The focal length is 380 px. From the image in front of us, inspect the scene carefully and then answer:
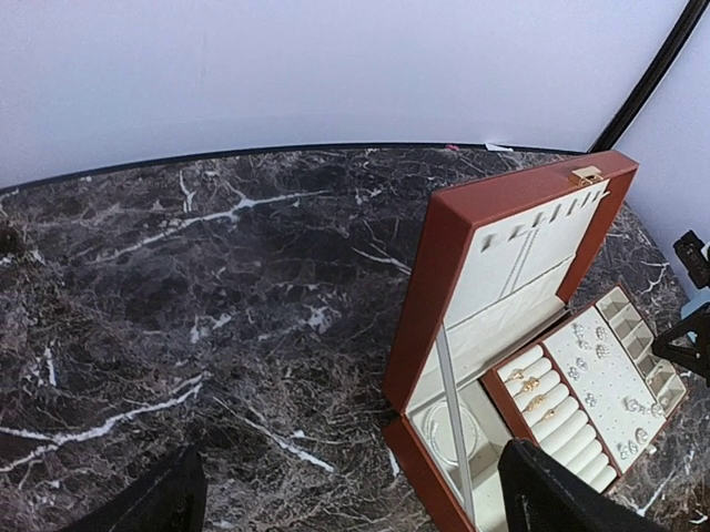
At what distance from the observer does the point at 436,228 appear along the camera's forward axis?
0.173 m

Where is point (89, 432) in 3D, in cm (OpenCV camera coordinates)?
(-21.6, 13.9, 24.9)

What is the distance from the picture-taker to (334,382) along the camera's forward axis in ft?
1.073

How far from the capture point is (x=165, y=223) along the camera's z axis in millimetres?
384

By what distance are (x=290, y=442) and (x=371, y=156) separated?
0.384 metres

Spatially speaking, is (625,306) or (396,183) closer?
(625,306)

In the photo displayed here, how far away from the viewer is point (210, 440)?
0.275 metres

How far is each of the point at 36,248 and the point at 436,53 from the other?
557 millimetres

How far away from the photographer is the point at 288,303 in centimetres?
36.2

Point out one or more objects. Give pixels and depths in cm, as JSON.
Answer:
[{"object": "box", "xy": [444, 278], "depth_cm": 17.9}]

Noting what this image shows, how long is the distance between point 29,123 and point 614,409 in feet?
2.319

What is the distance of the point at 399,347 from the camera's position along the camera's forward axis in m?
0.234

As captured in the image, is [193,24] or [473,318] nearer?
[473,318]

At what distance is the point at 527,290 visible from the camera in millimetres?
296

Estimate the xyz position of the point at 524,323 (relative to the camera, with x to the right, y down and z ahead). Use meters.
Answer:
(0.170, 0.053, 0.332)

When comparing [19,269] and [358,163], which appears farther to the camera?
[358,163]

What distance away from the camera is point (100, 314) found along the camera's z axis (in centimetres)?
31.0

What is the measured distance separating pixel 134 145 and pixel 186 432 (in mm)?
359
